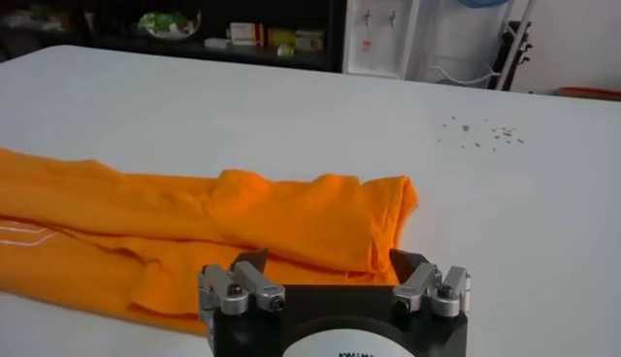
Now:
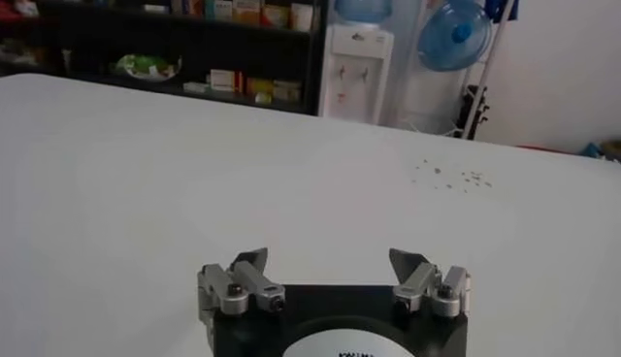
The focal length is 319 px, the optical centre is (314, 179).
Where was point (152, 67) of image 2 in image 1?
[172, 25]
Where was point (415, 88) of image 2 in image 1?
[448, 29]
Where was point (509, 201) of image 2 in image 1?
[543, 159]
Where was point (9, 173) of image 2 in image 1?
[53, 150]
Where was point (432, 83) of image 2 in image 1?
[467, 23]
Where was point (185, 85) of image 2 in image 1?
[206, 42]
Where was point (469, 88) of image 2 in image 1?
[509, 25]
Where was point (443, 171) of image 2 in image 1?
[473, 128]
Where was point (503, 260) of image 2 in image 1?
[529, 224]
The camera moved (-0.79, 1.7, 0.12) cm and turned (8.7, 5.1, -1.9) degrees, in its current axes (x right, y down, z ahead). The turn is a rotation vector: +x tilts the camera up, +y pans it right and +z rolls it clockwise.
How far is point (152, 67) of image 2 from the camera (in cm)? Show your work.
Match in image 1: (172, 25)
Lens distortion: small
Corrected for the turn = (172, 25) rotated by (-8.7, -5.1, 1.9) degrees = (151, 71)
Parallax in y = 71 - 67 = 4 px, too small to triangulate
Depth ≈ 170.1 cm
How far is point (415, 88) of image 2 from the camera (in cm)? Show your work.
Match in image 1: (448, 29)
Lens distortion: small
Corrected for the turn = (448, 29) rotated by (-8.7, -5.1, 1.9) degrees = (413, 92)
Parallax in y = 92 - 88 = 4 px, too small to triangulate
Depth ≈ 178.4 cm
